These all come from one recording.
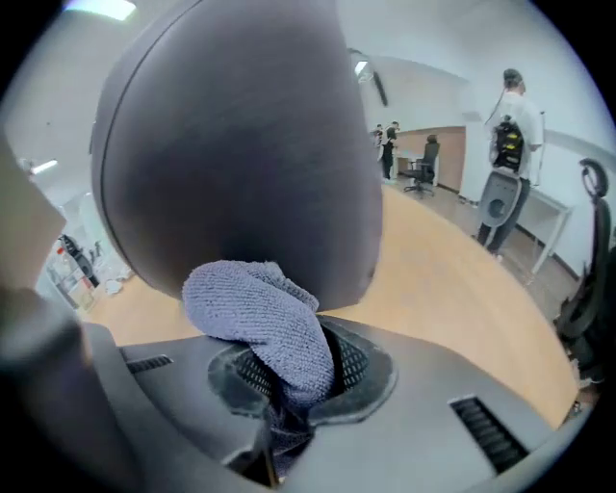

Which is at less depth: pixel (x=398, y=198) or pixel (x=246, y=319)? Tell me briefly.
That would be pixel (x=246, y=319).
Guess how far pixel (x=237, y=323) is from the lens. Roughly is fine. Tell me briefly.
Looks like 47 millimetres.
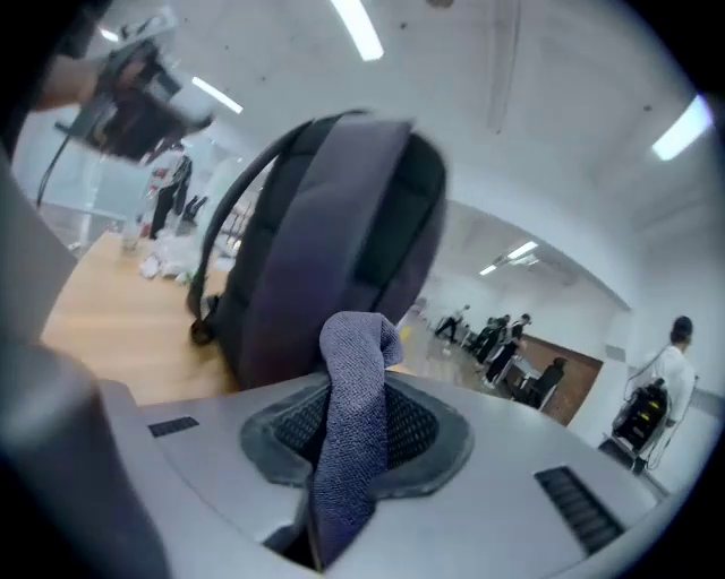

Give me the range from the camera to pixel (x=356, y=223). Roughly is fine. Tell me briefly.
Approximately 124 millimetres.
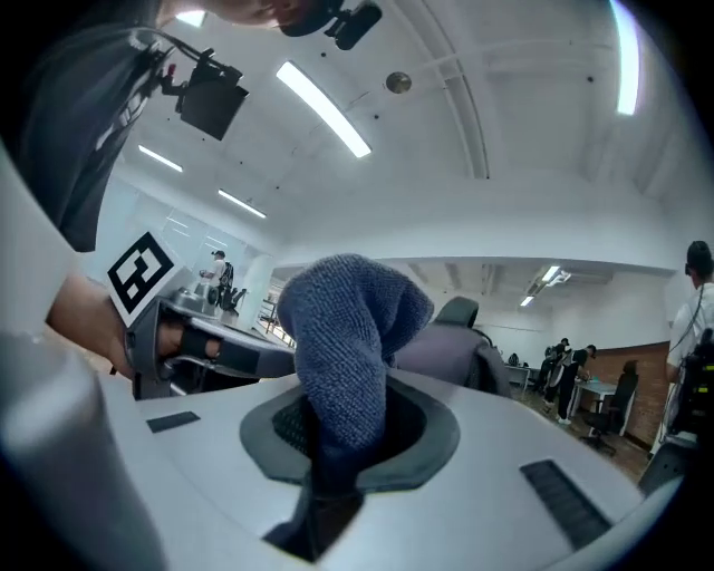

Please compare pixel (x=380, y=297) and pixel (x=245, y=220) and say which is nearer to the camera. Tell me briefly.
Pixel (x=380, y=297) is closest.
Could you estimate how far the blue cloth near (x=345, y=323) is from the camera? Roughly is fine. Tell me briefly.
53 millimetres.
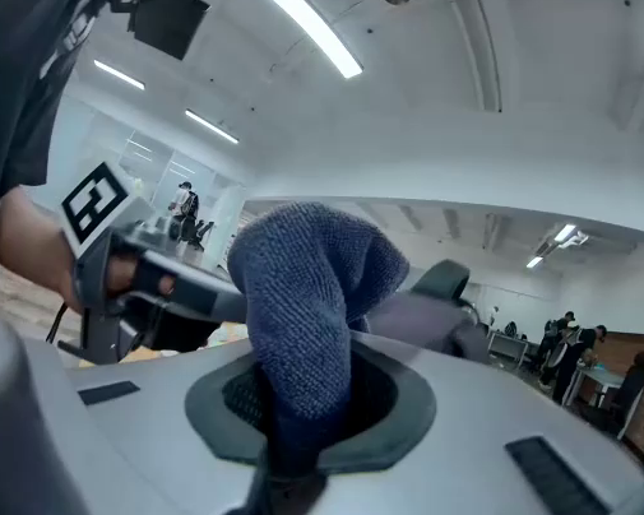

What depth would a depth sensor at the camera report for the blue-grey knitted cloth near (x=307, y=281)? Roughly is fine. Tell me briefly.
Depth: 55 millimetres.
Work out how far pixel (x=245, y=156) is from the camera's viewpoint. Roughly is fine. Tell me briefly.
Roughly 4397 millimetres from the viewpoint.
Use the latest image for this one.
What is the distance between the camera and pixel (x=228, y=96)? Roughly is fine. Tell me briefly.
2747 millimetres.
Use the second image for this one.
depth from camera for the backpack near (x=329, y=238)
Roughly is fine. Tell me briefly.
The camera is 125 millimetres from the backpack near (x=329, y=238).
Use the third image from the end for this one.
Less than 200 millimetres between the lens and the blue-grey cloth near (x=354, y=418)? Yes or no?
Yes
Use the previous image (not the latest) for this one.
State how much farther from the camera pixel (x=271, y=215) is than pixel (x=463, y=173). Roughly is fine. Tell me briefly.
Something like 2476 millimetres.
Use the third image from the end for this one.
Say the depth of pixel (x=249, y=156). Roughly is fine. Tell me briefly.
Estimated at 3294 millimetres.
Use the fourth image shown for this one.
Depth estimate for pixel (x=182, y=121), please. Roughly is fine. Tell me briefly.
Approximately 3194 millimetres.
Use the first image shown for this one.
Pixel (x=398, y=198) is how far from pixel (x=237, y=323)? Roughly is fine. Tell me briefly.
~477 millimetres
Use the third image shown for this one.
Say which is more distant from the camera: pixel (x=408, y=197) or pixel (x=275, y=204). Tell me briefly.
Probably pixel (x=275, y=204).
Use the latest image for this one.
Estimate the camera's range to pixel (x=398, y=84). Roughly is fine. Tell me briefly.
I'd estimate 1829 millimetres.
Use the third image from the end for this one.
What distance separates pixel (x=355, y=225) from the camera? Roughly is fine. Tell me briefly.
It's roughly 124 millimetres from the lens.
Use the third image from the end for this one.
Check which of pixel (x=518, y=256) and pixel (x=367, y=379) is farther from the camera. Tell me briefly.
Pixel (x=518, y=256) sits farther back.
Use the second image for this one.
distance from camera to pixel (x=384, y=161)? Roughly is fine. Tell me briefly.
Depth: 119 millimetres.
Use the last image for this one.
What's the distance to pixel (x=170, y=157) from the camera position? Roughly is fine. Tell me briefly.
Somewhere near 3360 millimetres.
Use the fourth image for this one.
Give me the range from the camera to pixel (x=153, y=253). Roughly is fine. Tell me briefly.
Maybe 104 millimetres.
